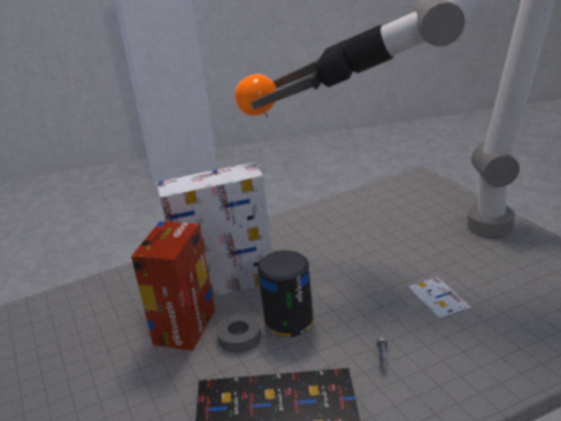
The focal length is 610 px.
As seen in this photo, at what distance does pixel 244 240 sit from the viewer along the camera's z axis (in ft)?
3.219

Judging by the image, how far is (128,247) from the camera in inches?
110.79

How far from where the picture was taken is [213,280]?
99.9 centimetres

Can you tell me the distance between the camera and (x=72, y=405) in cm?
82.4

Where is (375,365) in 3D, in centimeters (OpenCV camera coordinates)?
(12.7, 20.9, 85.1)

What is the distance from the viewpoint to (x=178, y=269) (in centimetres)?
83.9

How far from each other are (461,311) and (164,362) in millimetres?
441

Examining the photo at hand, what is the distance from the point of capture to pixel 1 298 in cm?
254.1

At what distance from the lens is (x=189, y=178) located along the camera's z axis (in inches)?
37.52

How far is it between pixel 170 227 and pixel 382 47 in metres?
0.395

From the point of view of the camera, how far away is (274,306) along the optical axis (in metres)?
0.886

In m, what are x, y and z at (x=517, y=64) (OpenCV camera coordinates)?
(0.356, -0.220, 0.964)

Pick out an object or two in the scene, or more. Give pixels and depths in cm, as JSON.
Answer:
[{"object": "card", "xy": [439, 297], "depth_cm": 96.6}, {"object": "box", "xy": [223, 221], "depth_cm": 95.5}]
